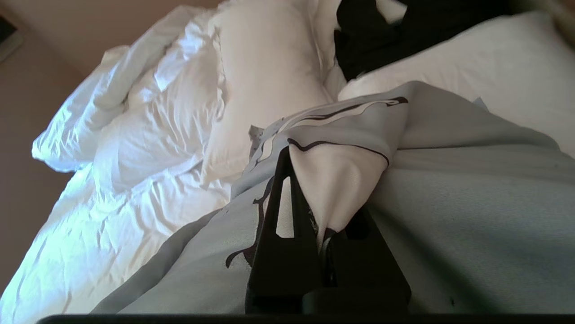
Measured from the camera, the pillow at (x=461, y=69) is 619 mm away.
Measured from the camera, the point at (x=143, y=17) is 2241 mm away.
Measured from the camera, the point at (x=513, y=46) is 586 mm away.
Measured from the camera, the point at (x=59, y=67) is 2473 mm away.
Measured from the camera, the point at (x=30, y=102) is 2215 mm away.
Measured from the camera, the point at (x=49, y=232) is 1300 mm away.
